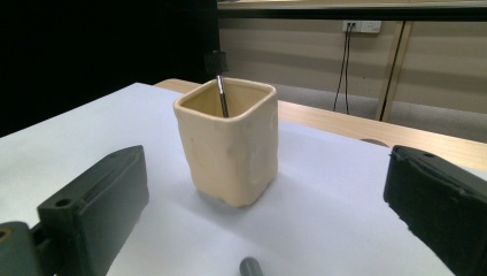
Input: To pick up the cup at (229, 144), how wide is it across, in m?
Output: 0.094
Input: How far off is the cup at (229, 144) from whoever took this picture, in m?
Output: 0.209
